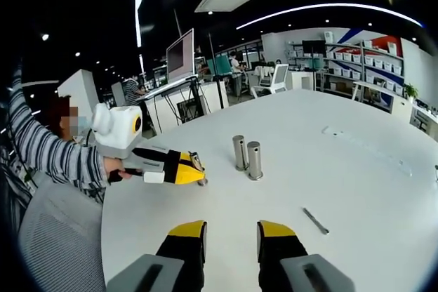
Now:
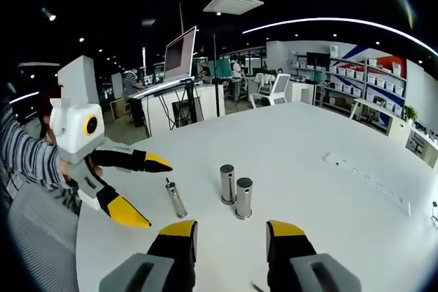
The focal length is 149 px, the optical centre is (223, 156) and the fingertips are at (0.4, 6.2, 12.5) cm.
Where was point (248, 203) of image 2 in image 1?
[259, 164]
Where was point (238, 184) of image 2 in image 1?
[248, 146]
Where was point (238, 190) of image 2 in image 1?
[249, 153]
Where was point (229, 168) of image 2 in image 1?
[240, 137]
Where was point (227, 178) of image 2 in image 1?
[239, 145]
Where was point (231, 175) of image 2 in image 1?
[242, 142]
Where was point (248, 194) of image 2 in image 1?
[258, 154]
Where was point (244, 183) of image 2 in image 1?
[253, 144]
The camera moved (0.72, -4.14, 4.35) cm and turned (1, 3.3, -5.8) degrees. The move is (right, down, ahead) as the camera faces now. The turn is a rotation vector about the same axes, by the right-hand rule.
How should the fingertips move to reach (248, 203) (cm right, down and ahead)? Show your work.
Match in image 1: (259, 164)
Lens distortion: too large to triangulate
Estimated depth ≈ 18.9 cm
Right of the camera ≈ 3.3 cm
Down from the camera ≈ 6.3 cm
From the fingertips = (right, down, depth) - fingertips = (3.3, 6.3, 18.9) - (0.4, 6.2, 12.5) = (2.9, 0.1, 6.4) cm
Between the fingers? no
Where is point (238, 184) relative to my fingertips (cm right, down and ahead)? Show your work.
Match in image 1: (248, 146)
Lens distortion: small
Without the rotation = (248, 146) rotated by (-1, -3.3, 5.8) degrees = (240, 151)
Shift in y = 151 - 184 = -33 px
Pixels from centre = 151 - 156 = -5 px
Depth = (focal length · move down - pixels from centre · move ahead) / shift = (149 · (-4.14) - (-5) · 4.35) / (-33) = (-616.86 - (-21.75)) / (-33) = -595.11 / (-33) = 18.0 cm
Right of the camera = (x - centre x) · depth / focal length = (238 - 223) · 18.0 / 149 = 1.8 cm
Down from the camera = (y - centre y) · depth / focal length = (184 - 156) · 18.0 / 149 = 3.4 cm
From the fingertips = (right, down, depth) - fingertips = (1.8, 3.4, 18.0) - (0.4, 6.2, 12.5) = (1.4, -2.8, 5.5) cm
Between the fingers? no
